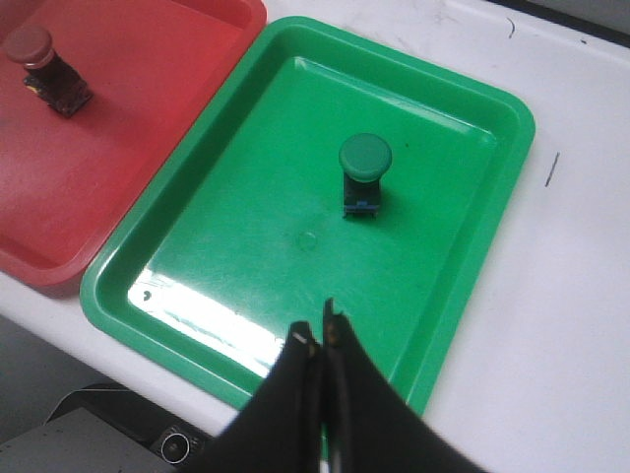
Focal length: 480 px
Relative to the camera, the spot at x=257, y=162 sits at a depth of 42.8 cm.
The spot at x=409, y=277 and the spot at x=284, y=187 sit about 12.9 cm from each other.
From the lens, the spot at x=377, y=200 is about 38.0 cm away.
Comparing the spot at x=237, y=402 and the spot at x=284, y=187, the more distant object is the spot at x=284, y=187.
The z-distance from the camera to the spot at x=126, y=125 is 44.3 cm.
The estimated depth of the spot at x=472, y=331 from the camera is 36.7 cm.
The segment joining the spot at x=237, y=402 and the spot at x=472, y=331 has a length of 17.9 cm.
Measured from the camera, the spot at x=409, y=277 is 38.5 cm away.
